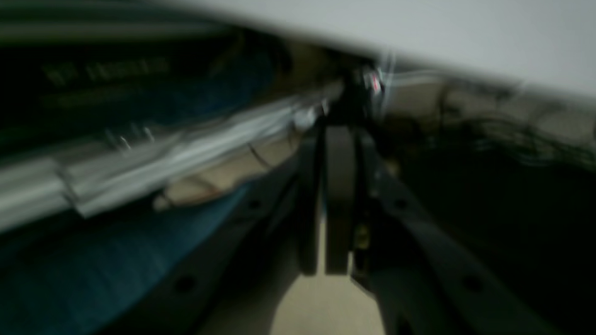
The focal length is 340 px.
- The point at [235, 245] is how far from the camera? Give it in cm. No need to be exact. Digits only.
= 7
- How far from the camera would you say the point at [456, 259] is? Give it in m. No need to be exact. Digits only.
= 0.06
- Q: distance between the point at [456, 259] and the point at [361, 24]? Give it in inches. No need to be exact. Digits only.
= 6
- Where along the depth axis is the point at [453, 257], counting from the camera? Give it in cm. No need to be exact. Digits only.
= 6
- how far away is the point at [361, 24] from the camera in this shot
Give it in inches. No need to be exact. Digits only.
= 7
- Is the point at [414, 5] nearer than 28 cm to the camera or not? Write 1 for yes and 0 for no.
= 1
